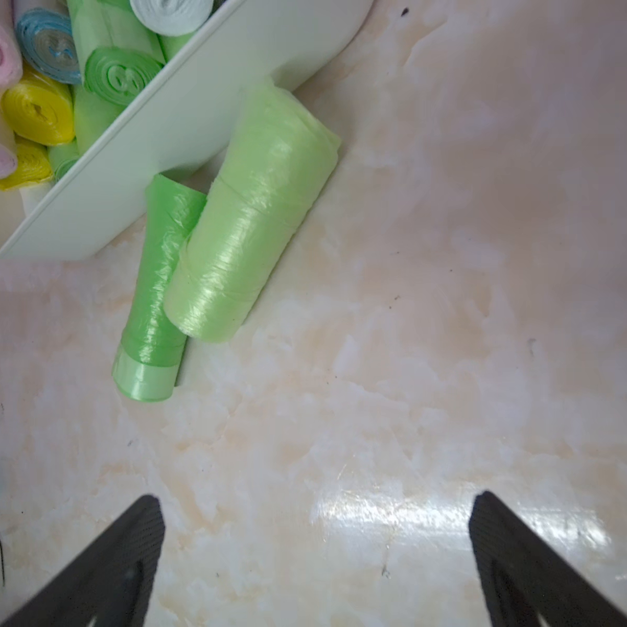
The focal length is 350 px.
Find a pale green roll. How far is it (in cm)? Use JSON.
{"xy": [120, 55], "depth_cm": 18.4}
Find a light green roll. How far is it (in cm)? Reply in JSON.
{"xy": [280, 160], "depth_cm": 17.7}
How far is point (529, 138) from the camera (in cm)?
16.1
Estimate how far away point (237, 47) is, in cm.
16.3
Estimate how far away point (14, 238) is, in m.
0.250
